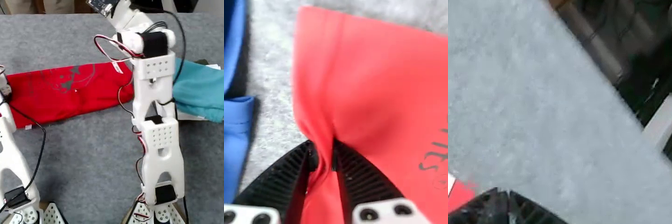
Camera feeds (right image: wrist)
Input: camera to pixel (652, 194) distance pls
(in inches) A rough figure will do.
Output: 15
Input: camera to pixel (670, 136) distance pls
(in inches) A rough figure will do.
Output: 44
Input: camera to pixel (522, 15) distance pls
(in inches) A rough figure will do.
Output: 14
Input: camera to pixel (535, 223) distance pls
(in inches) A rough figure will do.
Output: 4
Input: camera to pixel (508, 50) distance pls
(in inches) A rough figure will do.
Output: 14
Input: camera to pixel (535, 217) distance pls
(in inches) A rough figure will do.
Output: 5
